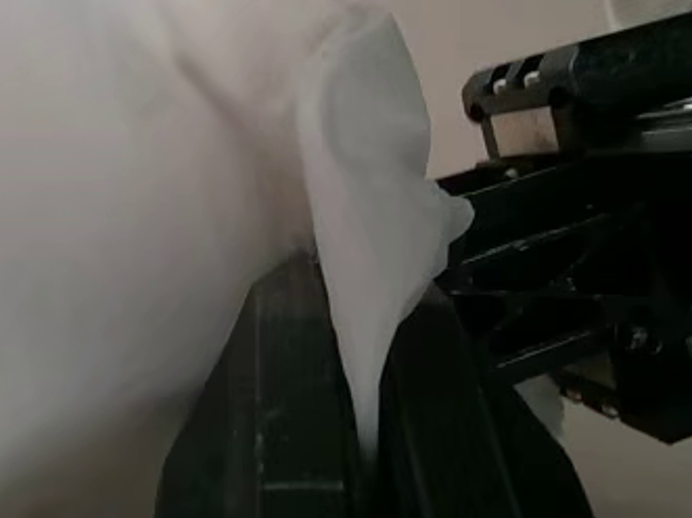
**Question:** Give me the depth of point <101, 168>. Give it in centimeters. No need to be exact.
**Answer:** approximately 9 cm

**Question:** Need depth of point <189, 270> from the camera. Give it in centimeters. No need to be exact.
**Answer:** approximately 8 cm

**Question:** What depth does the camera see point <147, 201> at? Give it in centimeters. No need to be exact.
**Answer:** approximately 9 cm

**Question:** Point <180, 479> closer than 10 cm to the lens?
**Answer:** yes

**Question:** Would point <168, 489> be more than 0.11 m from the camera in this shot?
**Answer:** no

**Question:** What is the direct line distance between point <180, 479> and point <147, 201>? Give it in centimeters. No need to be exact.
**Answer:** approximately 3 cm

